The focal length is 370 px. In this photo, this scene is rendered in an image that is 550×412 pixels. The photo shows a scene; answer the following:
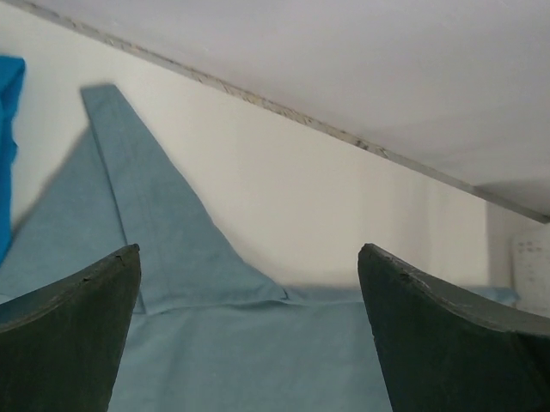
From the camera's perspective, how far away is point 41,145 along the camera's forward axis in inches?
10.28

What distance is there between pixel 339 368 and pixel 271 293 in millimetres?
120

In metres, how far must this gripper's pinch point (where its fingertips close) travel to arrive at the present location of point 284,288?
0.219

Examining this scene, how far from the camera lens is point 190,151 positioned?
325 millimetres

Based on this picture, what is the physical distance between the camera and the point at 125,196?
28.8cm

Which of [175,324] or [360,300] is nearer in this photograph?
[175,324]

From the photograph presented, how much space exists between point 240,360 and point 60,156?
0.225m

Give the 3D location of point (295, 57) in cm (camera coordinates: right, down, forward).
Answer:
(1.7, -12.7, 31.7)

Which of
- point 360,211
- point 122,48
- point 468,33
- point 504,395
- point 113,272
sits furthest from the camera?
point 360,211

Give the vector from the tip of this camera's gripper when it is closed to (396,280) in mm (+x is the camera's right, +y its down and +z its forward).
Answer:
(47, 3, -37)

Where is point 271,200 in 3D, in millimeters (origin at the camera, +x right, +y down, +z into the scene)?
(-3, -5, 366)

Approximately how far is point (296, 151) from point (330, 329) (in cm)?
18.7

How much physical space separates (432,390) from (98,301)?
0.302 feet

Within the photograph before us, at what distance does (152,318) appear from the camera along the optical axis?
0.288 m

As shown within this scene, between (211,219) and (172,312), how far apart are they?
0.087m

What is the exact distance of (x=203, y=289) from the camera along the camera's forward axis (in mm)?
314

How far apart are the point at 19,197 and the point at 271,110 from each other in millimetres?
244

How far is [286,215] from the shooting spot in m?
0.374

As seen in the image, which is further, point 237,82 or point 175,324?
point 237,82

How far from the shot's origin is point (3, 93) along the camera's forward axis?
240 mm

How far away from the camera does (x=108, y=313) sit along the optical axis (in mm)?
112

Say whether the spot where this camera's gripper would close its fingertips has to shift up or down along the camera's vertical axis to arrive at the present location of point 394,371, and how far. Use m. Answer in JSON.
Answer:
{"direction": "down", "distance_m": 0.031}

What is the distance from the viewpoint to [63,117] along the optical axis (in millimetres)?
271

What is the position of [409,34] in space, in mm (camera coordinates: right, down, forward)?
(98, -125, 275)

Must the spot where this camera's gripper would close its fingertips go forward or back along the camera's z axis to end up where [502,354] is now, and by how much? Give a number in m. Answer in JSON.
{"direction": "back", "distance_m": 0.083}

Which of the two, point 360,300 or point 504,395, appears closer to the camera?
point 504,395

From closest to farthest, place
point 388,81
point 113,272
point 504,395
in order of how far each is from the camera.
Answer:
point 504,395
point 113,272
point 388,81
